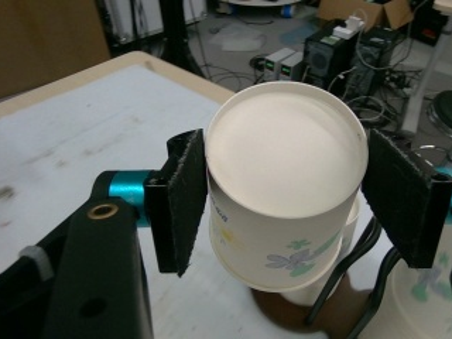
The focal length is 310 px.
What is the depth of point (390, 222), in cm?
9.1
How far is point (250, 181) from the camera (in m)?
0.097
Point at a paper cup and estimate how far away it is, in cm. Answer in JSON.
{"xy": [287, 141], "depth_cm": 10.6}
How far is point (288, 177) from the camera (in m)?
0.098
